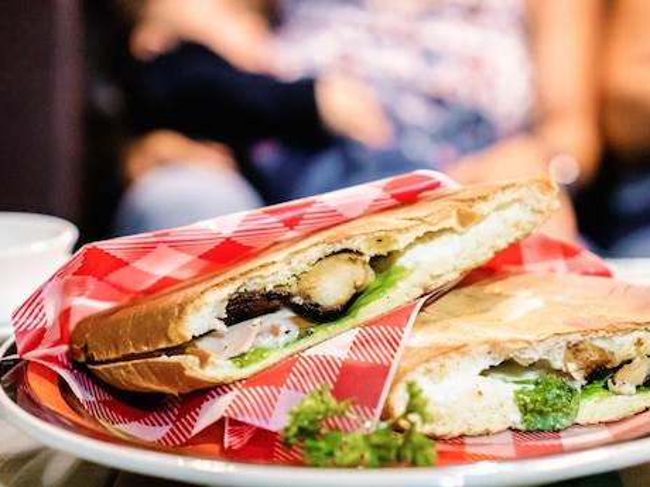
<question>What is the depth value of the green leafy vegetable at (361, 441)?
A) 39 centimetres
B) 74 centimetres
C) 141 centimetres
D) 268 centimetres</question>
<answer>A)</answer>
